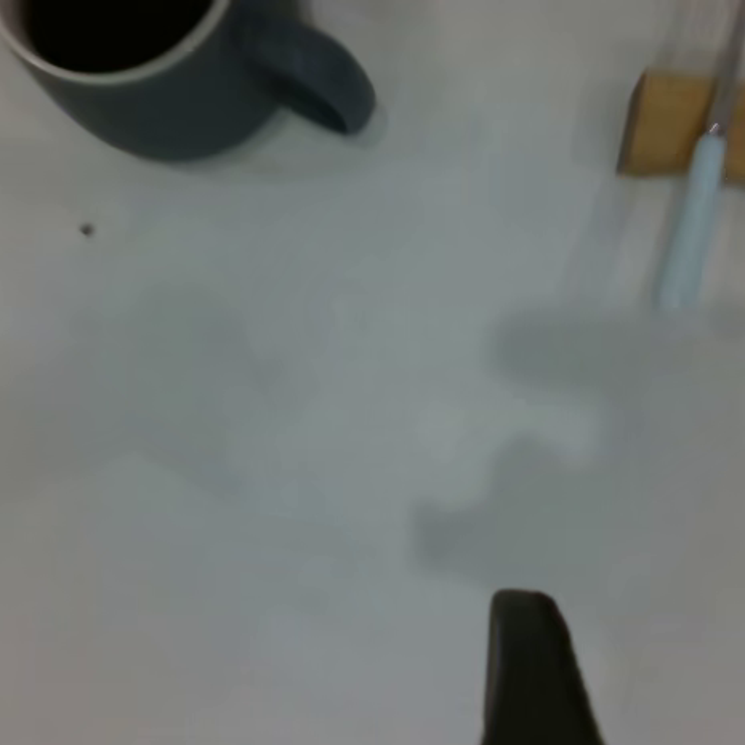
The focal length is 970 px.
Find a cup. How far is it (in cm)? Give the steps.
Pixel: (177, 87)
Edge pixels: (36, 81), (369, 81)
Apparent span = 369 - 36 = 333 px
Actual span ≈ 10.8 cm
Depth = focal length · actual span / apparent span = 970 · 10.8 / 333 = 31.5 cm
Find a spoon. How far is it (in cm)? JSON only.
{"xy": [691, 223], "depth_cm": 31.2}
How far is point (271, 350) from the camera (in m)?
0.374
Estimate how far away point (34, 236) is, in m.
0.388
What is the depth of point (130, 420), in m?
0.380
